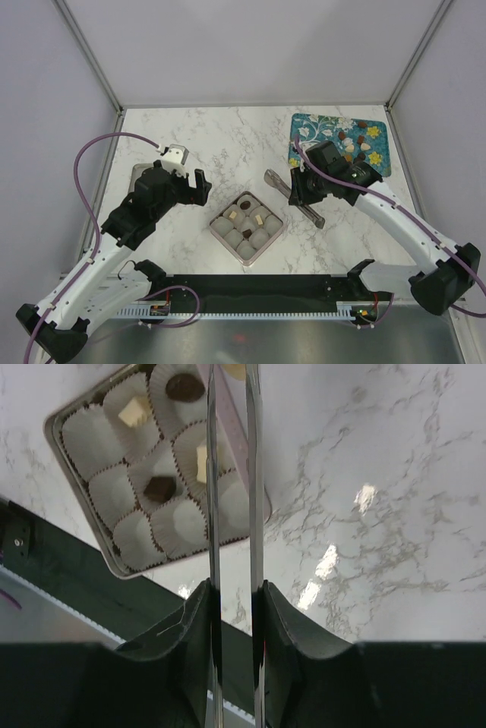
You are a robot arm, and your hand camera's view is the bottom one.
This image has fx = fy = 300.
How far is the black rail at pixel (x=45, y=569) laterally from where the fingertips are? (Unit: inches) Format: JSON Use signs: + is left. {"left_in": 11.3}
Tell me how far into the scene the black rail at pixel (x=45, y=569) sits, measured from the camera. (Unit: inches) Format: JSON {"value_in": 17.1}
